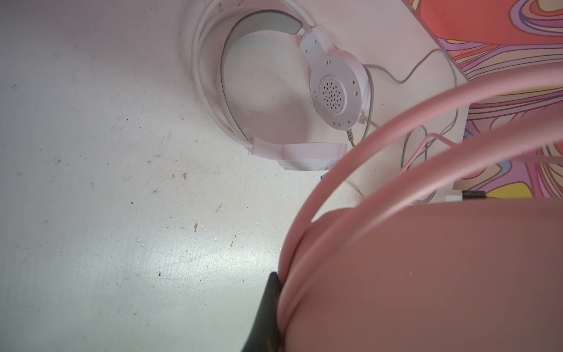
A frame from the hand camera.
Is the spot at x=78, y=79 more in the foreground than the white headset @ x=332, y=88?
yes
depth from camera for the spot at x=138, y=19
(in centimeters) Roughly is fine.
20
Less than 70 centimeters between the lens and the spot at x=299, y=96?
yes
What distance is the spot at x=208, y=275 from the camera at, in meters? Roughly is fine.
0.27
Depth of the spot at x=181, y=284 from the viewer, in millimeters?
253
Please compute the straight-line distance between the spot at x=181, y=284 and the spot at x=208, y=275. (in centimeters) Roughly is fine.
3
